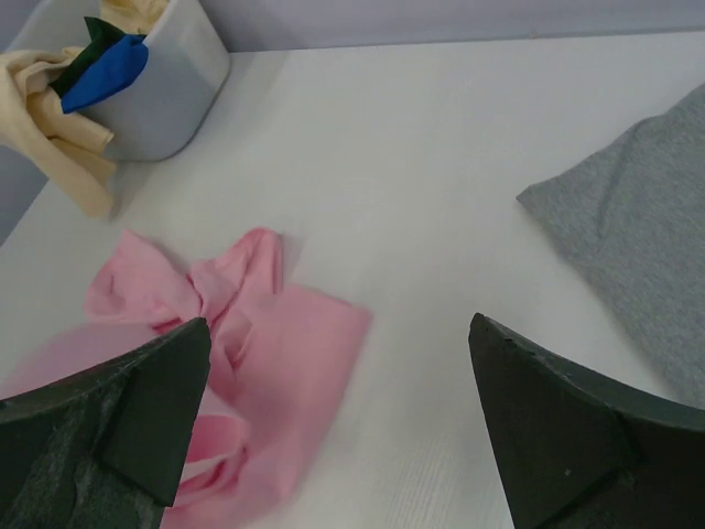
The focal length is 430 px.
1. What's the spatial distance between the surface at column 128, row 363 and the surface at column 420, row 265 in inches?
13.3 in
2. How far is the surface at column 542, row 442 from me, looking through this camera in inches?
3.8 in
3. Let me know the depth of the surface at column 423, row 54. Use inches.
21.4 in
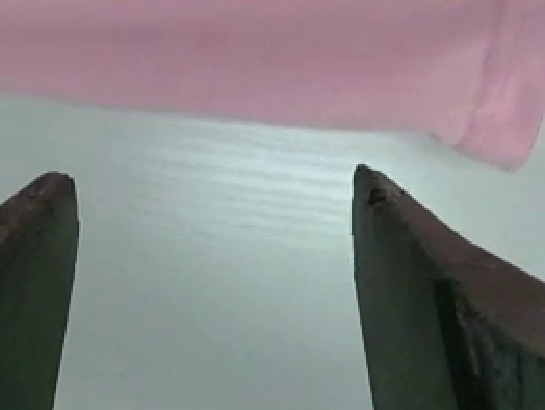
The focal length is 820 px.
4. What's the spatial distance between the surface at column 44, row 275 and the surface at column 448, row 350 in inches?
2.4 in
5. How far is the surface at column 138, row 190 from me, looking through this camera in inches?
10.7 in
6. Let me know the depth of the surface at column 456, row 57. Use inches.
10.0 in
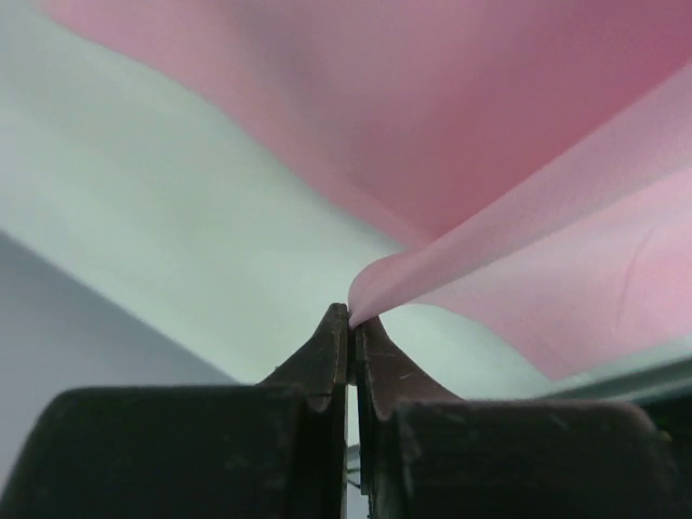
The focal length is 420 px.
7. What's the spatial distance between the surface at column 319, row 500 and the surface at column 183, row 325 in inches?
11.6 in
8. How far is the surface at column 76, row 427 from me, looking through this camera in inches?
1.3 in
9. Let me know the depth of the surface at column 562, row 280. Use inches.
7.5 in
